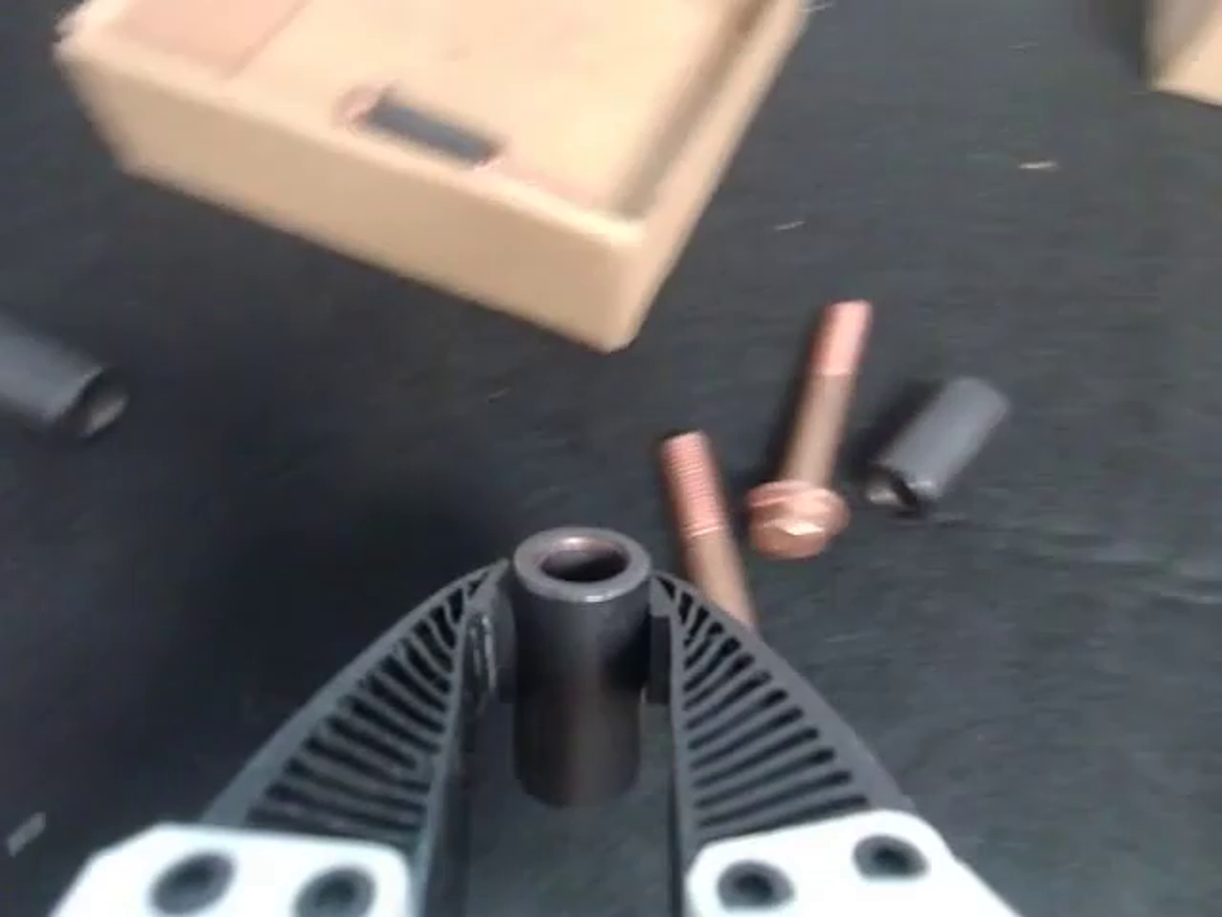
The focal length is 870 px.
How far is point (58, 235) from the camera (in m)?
0.250
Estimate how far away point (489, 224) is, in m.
0.219
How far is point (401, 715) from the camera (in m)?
0.098
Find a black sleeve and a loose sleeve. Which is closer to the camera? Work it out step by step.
Black sleeve: at (577, 669), depth ≈ 12.1 cm
Loose sleeve: at (936, 440), depth ≈ 21.8 cm
Comparison: 12.1 < 21.8
Closer: black sleeve
